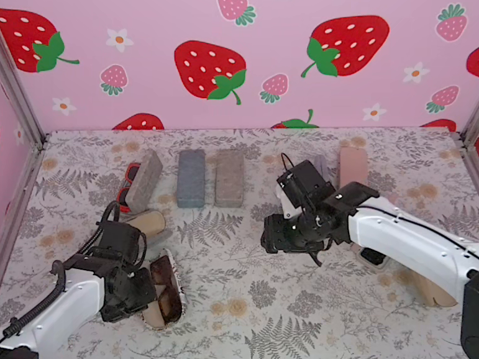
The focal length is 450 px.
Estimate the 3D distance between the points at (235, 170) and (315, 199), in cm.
44.5
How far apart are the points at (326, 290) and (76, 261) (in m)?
0.534
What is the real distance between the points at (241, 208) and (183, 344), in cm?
34.5
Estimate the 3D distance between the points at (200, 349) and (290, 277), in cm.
23.8
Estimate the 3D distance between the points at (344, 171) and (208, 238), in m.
0.389
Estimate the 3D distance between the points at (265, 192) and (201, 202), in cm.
16.4
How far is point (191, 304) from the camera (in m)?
0.935
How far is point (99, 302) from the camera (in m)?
0.619
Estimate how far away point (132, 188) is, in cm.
102.3
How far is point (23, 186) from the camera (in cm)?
119.2
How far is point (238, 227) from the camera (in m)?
1.056
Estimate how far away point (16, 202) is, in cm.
115.7
